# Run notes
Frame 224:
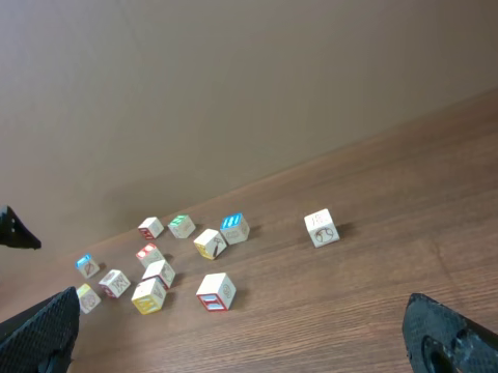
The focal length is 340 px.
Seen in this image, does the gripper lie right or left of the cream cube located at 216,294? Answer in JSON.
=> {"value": "right"}
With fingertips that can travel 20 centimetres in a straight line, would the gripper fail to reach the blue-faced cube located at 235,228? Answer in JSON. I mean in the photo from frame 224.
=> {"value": true}
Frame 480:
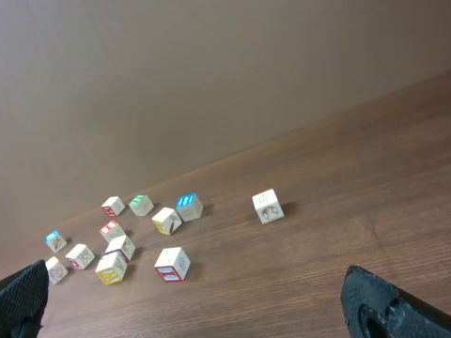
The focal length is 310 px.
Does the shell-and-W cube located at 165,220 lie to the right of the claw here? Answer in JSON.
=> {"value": false}
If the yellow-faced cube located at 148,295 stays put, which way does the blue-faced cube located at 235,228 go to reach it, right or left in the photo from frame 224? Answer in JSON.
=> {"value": "left"}
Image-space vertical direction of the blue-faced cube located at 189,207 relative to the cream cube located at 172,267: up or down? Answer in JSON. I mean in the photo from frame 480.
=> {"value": "up"}
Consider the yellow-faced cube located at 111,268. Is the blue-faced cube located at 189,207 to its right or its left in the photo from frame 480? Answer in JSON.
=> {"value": "right"}
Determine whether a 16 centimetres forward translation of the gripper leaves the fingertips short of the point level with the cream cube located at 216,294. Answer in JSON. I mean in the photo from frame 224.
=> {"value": true}
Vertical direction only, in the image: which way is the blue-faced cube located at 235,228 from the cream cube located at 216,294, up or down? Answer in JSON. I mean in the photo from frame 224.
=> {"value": "up"}
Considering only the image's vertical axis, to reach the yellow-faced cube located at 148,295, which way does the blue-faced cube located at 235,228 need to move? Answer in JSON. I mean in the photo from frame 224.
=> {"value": "down"}
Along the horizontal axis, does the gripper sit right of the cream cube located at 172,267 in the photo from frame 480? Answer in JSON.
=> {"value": true}
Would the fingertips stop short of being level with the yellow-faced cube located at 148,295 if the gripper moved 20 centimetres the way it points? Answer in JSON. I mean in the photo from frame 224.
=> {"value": true}
